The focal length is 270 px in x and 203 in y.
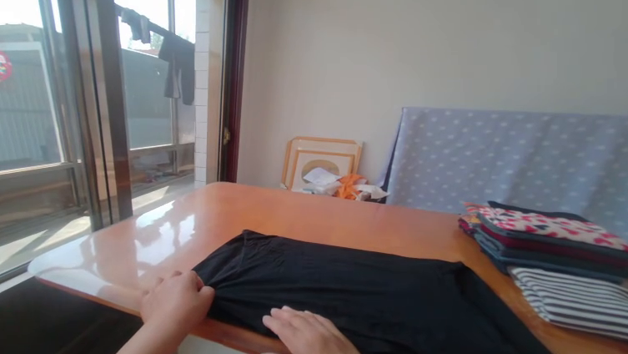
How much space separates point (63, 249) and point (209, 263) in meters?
0.40

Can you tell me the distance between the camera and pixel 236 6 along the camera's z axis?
1.32m

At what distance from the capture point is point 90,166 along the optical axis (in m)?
0.78

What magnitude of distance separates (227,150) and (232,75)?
1.940 ft

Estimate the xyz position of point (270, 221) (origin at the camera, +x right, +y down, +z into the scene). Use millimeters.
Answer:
(-135, 179, 796)

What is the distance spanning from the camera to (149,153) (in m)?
1.93

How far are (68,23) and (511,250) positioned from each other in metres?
1.34

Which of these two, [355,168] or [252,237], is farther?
[355,168]

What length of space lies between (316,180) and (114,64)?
4.417 feet

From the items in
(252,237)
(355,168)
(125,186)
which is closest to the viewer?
(252,237)

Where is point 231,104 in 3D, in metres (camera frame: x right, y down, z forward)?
(-0.494, -0.575, 1.514)

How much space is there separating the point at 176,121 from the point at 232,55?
2.25 metres

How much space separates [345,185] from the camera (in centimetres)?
167.0

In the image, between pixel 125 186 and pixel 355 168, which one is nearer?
pixel 125 186

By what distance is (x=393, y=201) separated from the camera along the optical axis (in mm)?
1649

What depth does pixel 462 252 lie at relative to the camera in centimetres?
79.8

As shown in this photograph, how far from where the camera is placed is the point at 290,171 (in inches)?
73.21

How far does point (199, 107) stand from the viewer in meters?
1.59

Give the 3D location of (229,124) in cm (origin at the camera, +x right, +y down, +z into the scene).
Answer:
(-52.4, -42.9, 156.6)

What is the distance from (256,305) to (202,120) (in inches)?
59.74

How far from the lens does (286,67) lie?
5.449 feet

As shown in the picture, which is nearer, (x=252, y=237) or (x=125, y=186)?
(x=252, y=237)

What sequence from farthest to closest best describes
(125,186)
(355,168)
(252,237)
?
(355,168), (125,186), (252,237)
